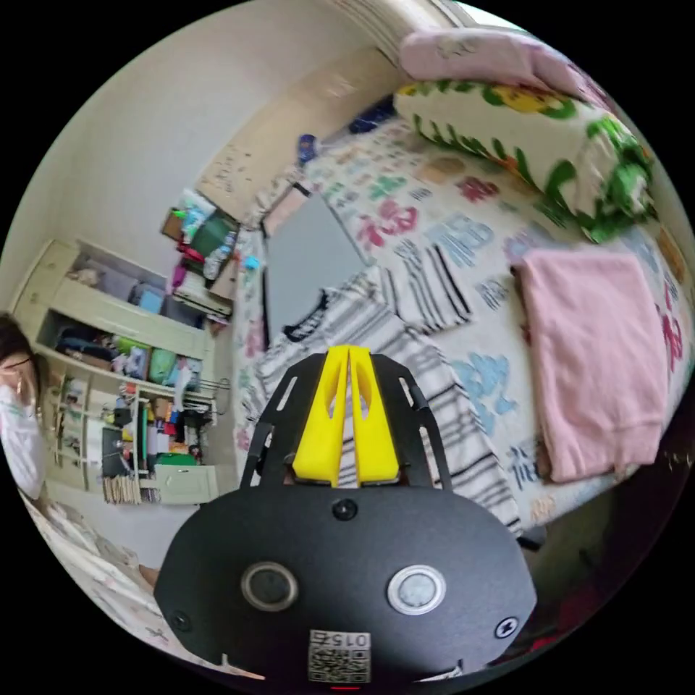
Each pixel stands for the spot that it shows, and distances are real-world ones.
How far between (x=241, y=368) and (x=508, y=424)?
3.997 feet

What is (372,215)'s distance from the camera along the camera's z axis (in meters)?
0.730

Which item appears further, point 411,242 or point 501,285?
point 411,242

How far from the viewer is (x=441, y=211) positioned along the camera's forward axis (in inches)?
21.84

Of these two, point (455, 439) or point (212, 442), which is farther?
point (212, 442)

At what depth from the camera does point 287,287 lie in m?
0.945

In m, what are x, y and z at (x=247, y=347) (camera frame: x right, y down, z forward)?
(-0.569, -0.049, 1.089)

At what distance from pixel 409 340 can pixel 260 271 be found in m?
1.158

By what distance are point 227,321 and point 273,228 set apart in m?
2.100

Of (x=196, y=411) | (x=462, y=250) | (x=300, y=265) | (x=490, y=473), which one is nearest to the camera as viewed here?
(x=490, y=473)

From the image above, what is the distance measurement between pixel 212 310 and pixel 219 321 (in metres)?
0.228

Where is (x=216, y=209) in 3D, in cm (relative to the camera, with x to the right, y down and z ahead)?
(-154.3, -170.4, 174.1)

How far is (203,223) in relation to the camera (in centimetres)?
165.2

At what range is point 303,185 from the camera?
1.275m

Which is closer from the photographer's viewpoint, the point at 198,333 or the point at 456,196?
the point at 456,196

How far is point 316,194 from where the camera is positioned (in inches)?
43.08

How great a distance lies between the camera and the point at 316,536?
3.9 centimetres

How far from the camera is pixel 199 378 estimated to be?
274.4 cm

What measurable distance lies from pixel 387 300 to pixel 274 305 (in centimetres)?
63.6

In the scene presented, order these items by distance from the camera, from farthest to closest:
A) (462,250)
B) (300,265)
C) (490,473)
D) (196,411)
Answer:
(196,411) → (300,265) → (462,250) → (490,473)

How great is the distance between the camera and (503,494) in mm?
303

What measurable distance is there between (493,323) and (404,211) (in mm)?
530

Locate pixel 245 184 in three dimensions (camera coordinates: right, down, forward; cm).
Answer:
(-112.9, -186.9, 161.7)
